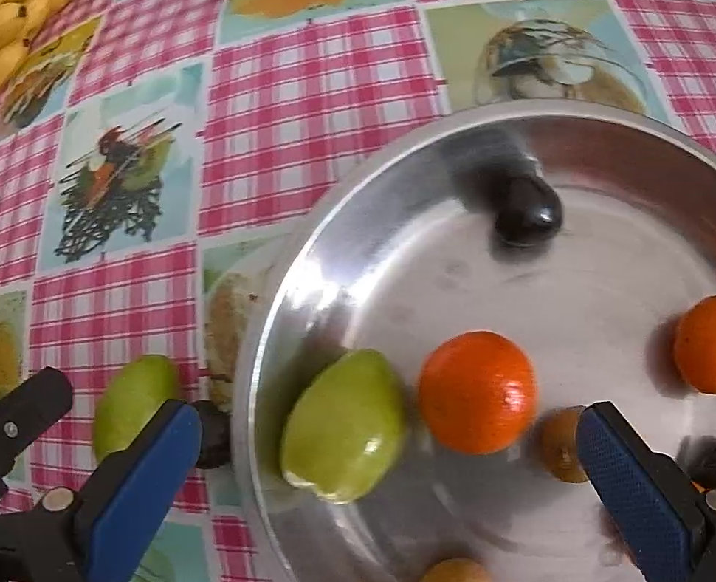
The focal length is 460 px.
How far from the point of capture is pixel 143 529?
0.08 m

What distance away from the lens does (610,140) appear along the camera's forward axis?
151 millimetres

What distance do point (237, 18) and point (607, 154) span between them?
22.8cm

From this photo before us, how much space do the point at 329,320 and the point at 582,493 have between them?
11.7cm

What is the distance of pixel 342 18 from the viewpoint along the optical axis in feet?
0.73

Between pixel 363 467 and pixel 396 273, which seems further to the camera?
pixel 396 273

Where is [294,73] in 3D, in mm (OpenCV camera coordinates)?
(-35, -114, 218)

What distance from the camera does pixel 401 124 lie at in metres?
0.20

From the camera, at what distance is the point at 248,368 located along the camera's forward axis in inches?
5.79

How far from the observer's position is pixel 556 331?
6.36 inches

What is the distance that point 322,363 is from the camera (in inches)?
6.56

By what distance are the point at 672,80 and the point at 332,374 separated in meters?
0.22

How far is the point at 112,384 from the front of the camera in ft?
0.52

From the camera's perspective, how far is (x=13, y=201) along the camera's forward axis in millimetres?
244

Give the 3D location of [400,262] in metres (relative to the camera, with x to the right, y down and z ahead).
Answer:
(0.017, -0.011, 0.176)

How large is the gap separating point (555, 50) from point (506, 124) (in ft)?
0.28

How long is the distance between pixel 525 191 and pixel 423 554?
0.459 feet

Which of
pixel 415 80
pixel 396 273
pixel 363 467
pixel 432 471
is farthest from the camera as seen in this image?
pixel 415 80

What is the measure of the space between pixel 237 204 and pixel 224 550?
0.15 meters

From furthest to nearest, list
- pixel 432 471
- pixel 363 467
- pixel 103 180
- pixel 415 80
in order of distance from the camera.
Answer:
pixel 103 180, pixel 415 80, pixel 432 471, pixel 363 467

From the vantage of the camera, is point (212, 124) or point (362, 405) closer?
point (362, 405)

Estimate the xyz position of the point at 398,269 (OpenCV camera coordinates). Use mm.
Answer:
(16, -8, 176)

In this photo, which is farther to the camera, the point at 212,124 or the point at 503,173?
the point at 212,124
